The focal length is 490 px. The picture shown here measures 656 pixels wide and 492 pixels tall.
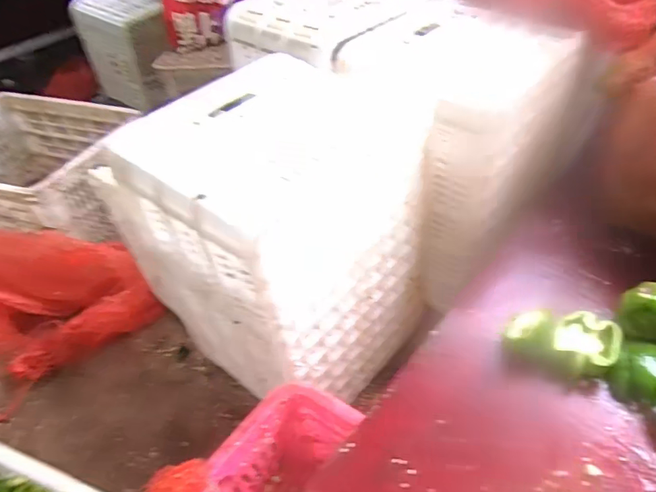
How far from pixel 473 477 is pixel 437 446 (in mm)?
48

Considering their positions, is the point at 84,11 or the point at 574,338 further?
the point at 84,11

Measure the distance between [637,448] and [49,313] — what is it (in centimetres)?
109.3

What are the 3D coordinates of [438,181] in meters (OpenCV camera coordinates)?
(0.179, -0.104, 0.777)

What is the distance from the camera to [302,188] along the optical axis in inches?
22.89

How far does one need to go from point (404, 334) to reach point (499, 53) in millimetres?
534

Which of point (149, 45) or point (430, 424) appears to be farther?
point (149, 45)

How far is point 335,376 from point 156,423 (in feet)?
1.20

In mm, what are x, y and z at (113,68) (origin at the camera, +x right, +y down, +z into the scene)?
(-744, -616, 1753)

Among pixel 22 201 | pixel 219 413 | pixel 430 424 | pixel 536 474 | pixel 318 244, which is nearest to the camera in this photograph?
pixel 536 474

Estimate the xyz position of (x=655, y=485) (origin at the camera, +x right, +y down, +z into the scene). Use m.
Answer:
(0.335, 0.245, 0.475)

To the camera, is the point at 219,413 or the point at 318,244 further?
the point at 219,413

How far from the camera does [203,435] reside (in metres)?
0.89

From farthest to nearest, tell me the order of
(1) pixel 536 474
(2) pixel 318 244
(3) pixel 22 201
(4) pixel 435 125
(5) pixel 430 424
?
(3) pixel 22 201
(4) pixel 435 125
(2) pixel 318 244
(5) pixel 430 424
(1) pixel 536 474

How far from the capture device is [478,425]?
55.4 centimetres

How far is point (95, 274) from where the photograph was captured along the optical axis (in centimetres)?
114.0

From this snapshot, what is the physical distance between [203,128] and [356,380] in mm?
505

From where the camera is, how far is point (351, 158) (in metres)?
0.61

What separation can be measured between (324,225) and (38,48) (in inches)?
81.32

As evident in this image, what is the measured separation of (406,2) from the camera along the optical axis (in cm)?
91.9

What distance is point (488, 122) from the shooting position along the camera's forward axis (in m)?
0.68

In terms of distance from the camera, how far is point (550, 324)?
1.896 feet

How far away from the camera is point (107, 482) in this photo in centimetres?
84.2
